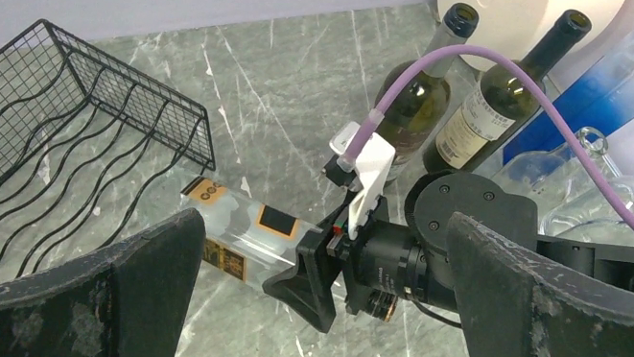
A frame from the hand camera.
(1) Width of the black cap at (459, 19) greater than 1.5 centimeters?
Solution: yes
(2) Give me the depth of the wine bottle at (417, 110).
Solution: 43.0 centimeters
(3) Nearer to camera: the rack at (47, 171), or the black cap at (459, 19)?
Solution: the black cap
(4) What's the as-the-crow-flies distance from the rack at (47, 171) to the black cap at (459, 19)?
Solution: 50.0 centimeters
